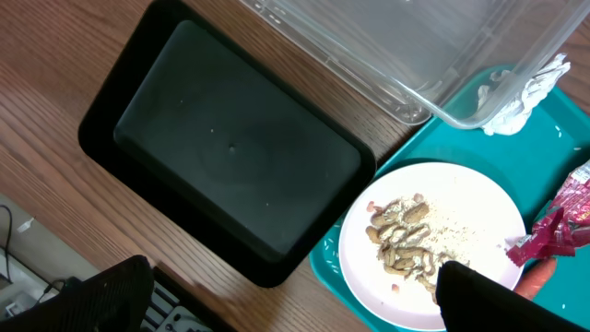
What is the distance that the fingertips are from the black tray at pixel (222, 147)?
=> about 25.9 centimetres
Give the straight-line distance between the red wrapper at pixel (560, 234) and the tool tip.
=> about 32.7 centimetres
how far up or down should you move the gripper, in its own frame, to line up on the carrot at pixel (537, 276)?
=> 16.4 centimetres down
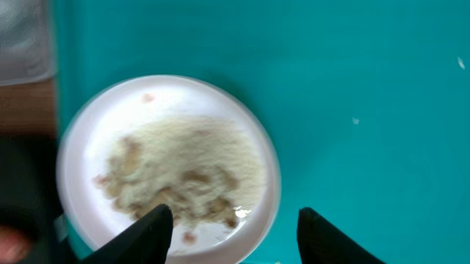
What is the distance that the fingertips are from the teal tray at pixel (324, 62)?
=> about 16.2 centimetres
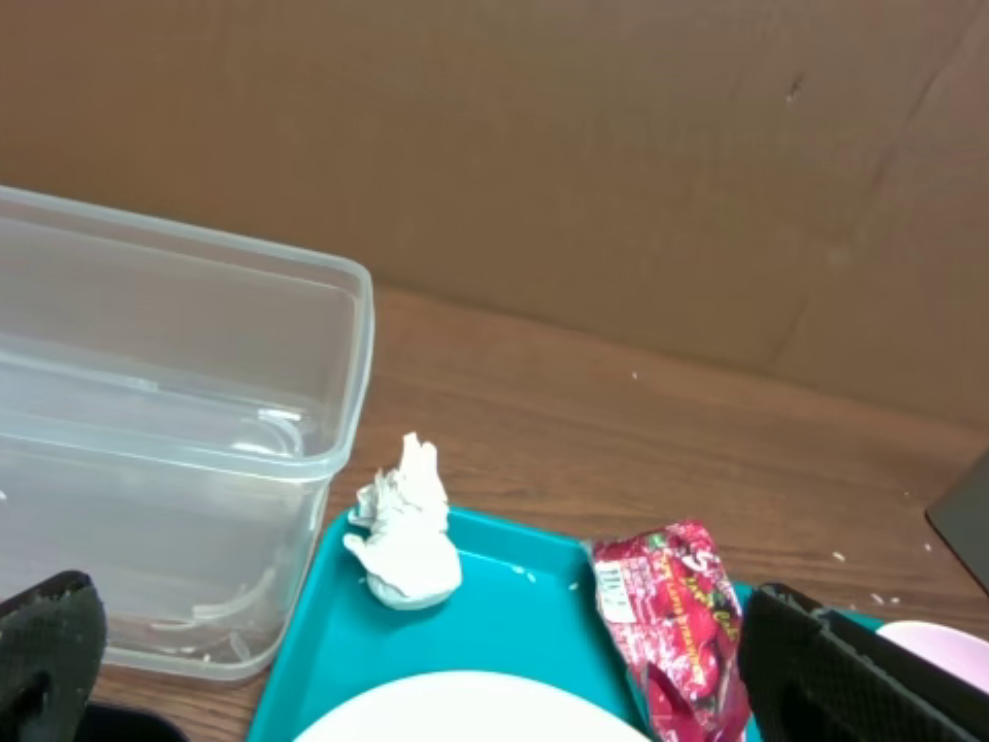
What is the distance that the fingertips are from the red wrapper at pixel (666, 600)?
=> about 25.9 centimetres
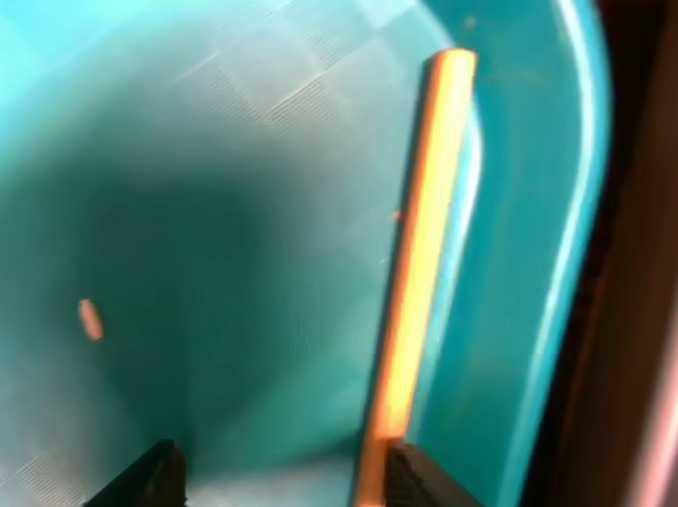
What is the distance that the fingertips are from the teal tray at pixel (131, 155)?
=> about 6.2 centimetres
